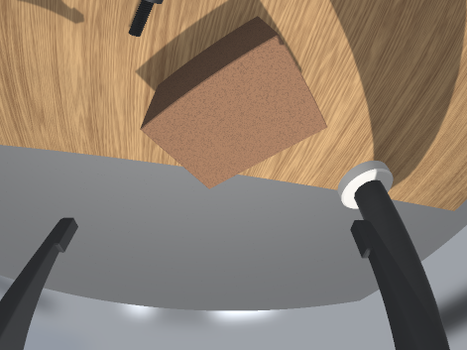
(1) If the hand keeps moving straight where it points, how far until the fingertips are level with the bolt located at x=142, y=16? Roughly is fine.
Solution: 15 cm
(2) What's the fingertip-to-target distance if the target is the box located at x=233, y=105? Roughly is fine.
Solution: 10 cm
(3) How far left or right of the fingertips is the bolt located at x=142, y=16? Roughly is fine.
Solution: Left 6 cm
(4) Quick check: fingertips to the surface at x=272, y=78, along the approach axis, how far? Roughly is fine.
Solution: 10 cm
(5) The surface at x=94, y=61 within 40 cm of the fingers' ends? Yes or no?
Solution: Yes
